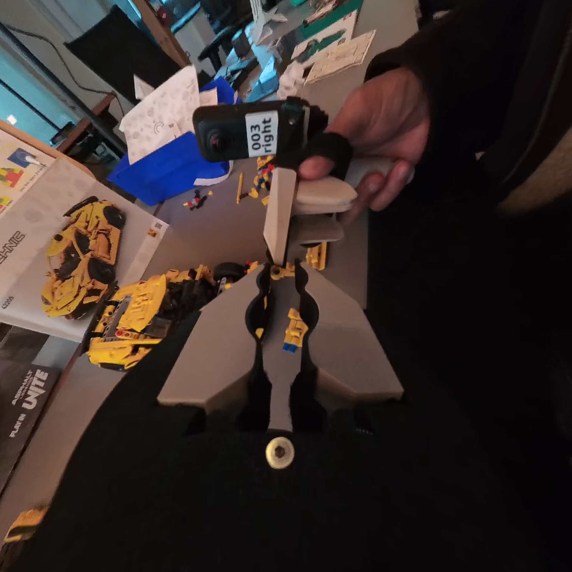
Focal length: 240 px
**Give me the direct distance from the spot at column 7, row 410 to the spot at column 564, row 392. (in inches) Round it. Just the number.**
24

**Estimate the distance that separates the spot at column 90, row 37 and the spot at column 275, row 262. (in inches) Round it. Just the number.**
62

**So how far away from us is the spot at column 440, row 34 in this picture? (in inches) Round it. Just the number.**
7

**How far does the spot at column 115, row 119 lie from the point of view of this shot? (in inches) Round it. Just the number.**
70

